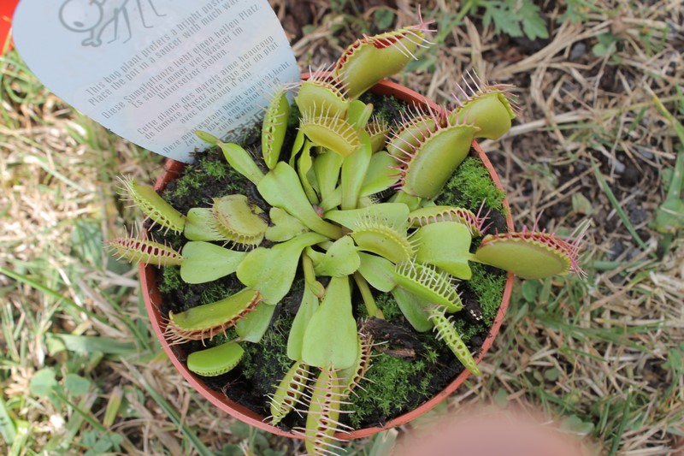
- I need to know which is nearer the camera, the green grass blade located at column 617, row 206 or the terracotta pot located at column 256, row 417.
- the terracotta pot
- Out of pixel column 89, row 84 and the venus flytrap plant located at column 339, row 234, which is closer in?
- pixel column 89, row 84
- Which object lies further away from the lens, pixel column 104, row 350 or pixel column 203, row 87?
- pixel column 104, row 350
